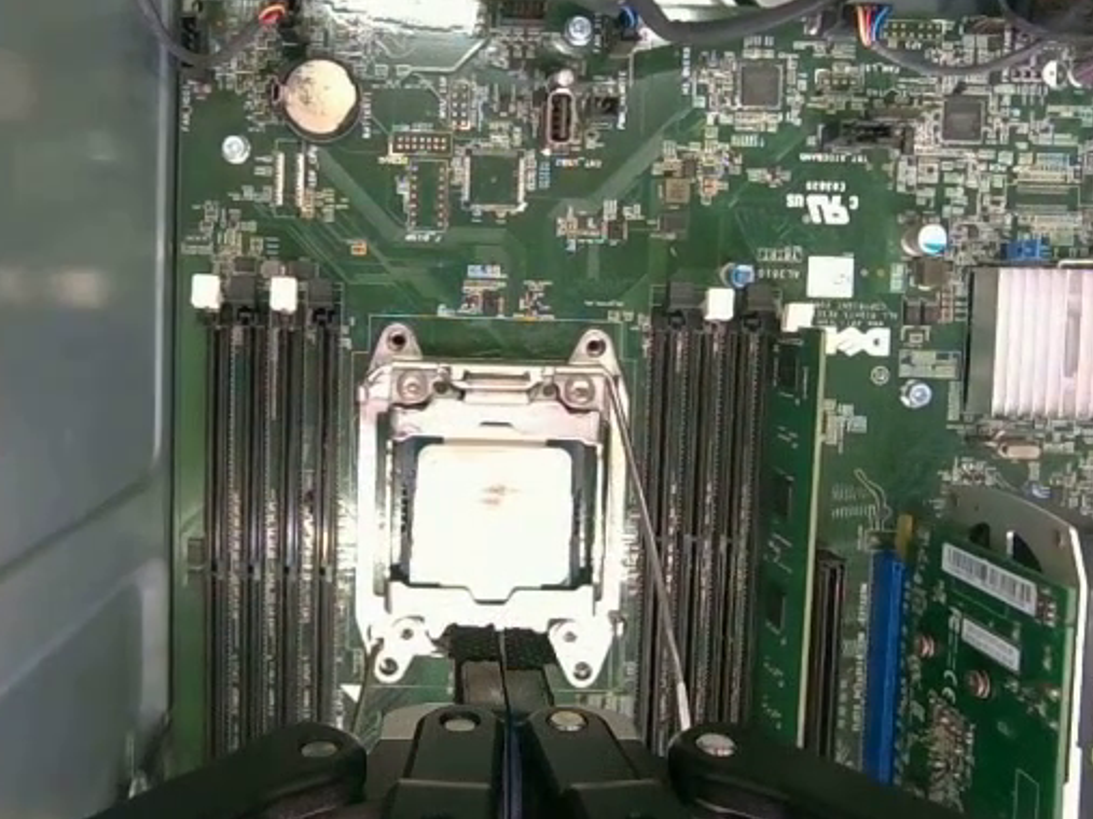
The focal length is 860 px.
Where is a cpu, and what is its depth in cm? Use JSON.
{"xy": [496, 522], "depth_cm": 23.9}
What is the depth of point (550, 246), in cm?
24.4
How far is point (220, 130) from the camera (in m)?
0.241
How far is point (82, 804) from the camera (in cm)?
20.5
